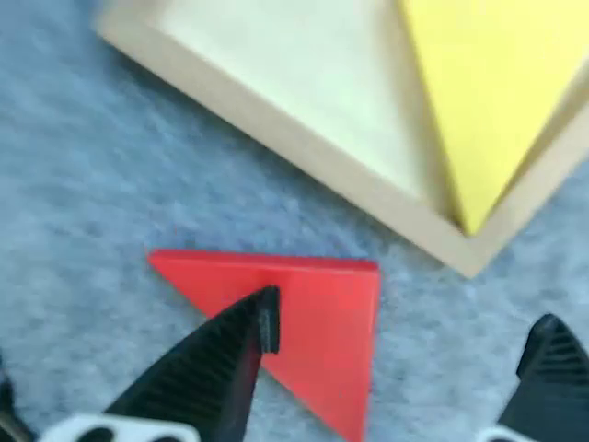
**Compute the depth of the tray at pixel 276,129 in camera coordinates. No need to be exact.**
About 110 mm from the camera.

**Determine whether the surface at 293,391 or the surface at 352,186 is closer to the camera.**
The surface at 352,186 is nearer.

**Range to the red triangle at pixel 317,318? No need to be exact.**
The camera is 124 mm from the red triangle at pixel 317,318.

